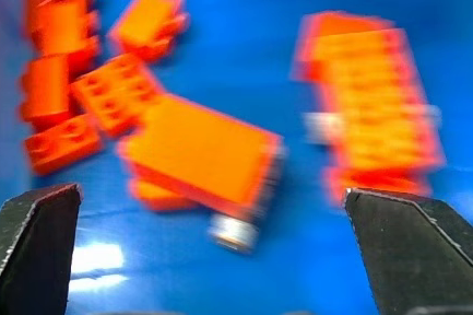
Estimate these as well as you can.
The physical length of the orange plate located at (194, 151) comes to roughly 0.049 m.
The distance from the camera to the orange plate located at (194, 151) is 0.156 m.
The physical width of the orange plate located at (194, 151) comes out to 0.034 m.
